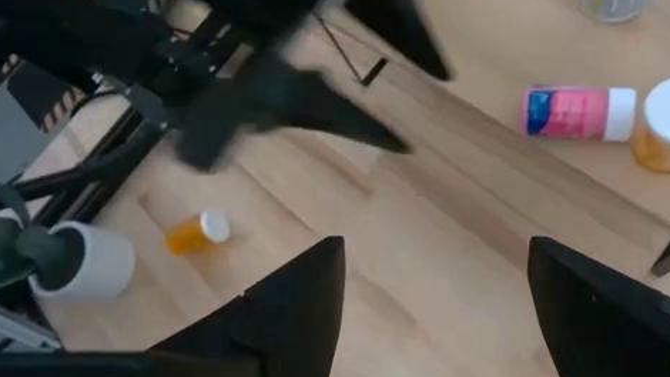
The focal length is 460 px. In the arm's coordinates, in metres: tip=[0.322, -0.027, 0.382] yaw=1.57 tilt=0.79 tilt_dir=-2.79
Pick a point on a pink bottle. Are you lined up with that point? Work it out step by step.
Pink bottle: at (568, 113)
Spot straight below the gripper: (536, 330)
Error right in the picture ≈ 0.045 m
Error up in the picture ≈ 0.139 m
Picture right, in the arm's axes = (cos(yaw), sin(yaw)) = (cos(1.57), sin(1.57)) = (0.001, 1.000)
Picture up, in the arm's axes = (-sin(yaw), cos(yaw)) = (-1.000, 0.001)
Move = error right × picture right + error up × picture up = 0.045 × (0.001, 1.000) + 0.139 × (-1.000, 0.001) = (-0.139, 0.045) m
Goal = tip + move = (0.322, -0.027) + (-0.139, 0.045) = (0.183, 0.018) m
Distance to move = √((-0.139)² + 0.045²) = 0.146 m
Lined up (within 0.02 m)? 0.146 ≥ 0.02, so no
